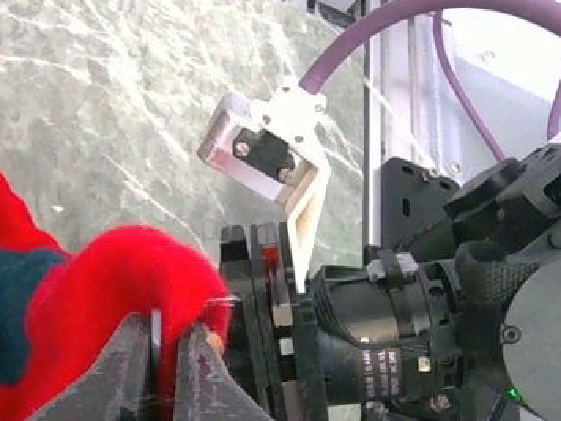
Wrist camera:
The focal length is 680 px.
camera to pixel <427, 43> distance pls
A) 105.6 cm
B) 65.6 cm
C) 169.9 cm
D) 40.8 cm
B)
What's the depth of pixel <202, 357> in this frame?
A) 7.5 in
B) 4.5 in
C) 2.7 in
B)
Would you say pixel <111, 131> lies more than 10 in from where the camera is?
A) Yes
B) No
A)
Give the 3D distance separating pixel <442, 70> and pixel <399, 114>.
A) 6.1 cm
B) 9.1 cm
B)
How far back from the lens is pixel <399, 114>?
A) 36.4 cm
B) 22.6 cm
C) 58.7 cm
C)
